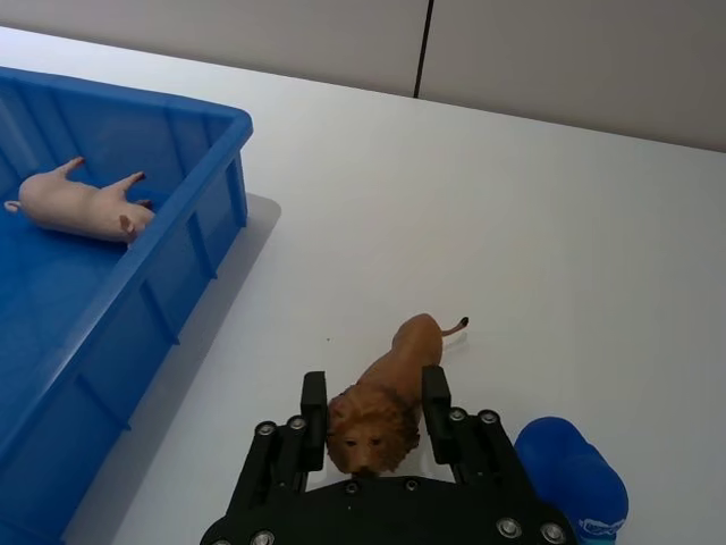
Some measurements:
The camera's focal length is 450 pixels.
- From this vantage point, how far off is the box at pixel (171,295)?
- About 22.0cm
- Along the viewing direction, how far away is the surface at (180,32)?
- About 43.9cm
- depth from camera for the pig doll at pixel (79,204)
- About 25.4cm
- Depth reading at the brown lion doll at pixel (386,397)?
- About 16.6cm
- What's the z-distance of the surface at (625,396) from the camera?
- About 23.5cm
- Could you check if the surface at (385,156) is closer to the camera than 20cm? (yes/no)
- No
